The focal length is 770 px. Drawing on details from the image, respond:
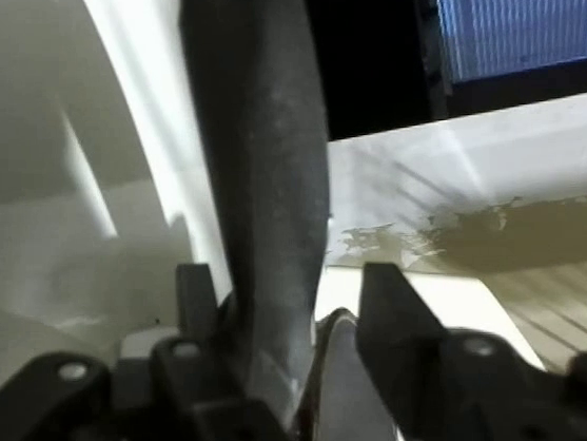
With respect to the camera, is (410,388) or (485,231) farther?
(485,231)

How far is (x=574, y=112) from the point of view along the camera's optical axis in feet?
2.64

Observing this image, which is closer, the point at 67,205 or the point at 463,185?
the point at 67,205

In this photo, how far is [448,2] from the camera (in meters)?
4.00

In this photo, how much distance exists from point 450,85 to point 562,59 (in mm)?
543

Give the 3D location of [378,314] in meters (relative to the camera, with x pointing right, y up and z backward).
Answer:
(0.016, -0.019, -0.158)

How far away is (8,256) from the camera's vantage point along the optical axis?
143mm

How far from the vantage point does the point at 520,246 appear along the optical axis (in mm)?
778

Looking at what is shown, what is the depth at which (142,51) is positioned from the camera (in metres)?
0.23

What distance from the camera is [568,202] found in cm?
78.3

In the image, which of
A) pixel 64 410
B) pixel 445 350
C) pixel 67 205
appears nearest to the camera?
pixel 64 410

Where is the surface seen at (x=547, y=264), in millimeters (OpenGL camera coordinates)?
(227, -40, -765)

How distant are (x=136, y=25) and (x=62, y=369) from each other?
14.1 cm

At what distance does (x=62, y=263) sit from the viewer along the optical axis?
0.538 ft

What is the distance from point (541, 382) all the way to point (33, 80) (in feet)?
0.37

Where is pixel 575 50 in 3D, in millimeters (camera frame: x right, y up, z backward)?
(1390, 861, -4231)

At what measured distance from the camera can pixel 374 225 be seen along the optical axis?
2.662 feet

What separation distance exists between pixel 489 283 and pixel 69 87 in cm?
64.1

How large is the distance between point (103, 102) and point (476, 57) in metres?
4.25

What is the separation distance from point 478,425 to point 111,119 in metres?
0.13

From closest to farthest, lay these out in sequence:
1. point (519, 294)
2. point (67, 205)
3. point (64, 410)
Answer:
point (64, 410), point (67, 205), point (519, 294)

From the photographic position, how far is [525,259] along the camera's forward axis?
771 millimetres

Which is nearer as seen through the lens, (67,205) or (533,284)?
(67,205)
